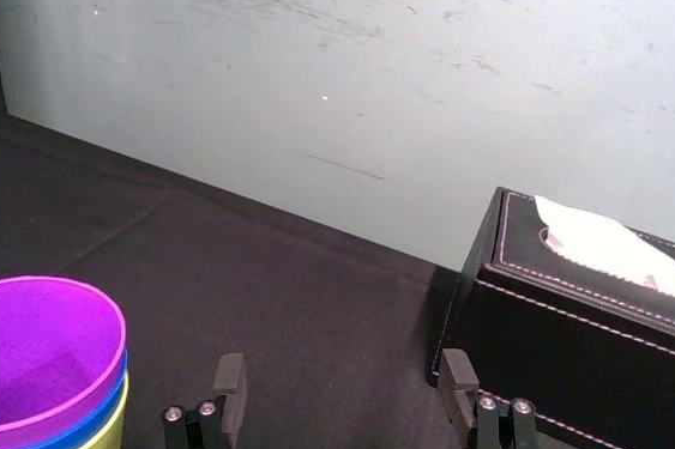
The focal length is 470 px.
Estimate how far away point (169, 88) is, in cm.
75.4
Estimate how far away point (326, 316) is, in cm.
34.2
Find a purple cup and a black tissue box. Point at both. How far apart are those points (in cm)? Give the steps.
Purple cup: at (24, 352), depth ~ 17.7 cm
Black tissue box: at (567, 337), depth ~ 25.0 cm
Difference in the image plane ~ 24.5 cm
Depth difference = 25.0 - 17.7 = 7.3 cm
Distance = sqrt(difference in the image plane**2 + depth difference**2) = sqrt(24.5**2 + 7.3**2) = 25.6 cm
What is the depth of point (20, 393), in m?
0.182
